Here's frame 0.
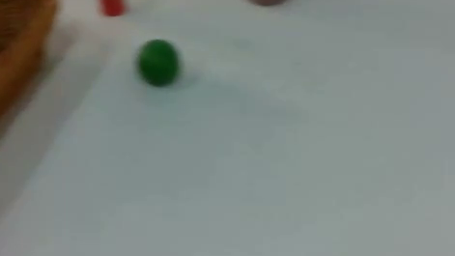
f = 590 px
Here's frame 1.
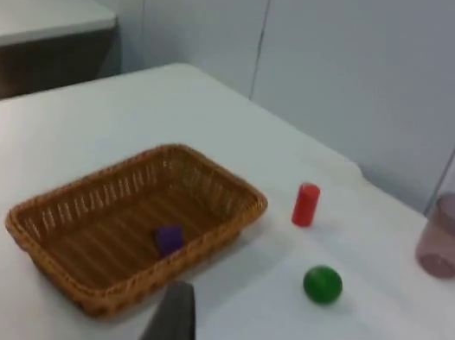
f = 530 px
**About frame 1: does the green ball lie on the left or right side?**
right

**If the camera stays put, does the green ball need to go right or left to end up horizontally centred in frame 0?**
right

